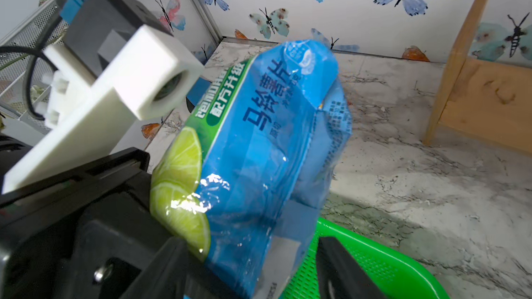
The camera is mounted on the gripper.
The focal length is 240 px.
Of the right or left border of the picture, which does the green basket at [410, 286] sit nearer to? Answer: Right
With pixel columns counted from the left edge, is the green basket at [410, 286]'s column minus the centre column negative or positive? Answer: Positive
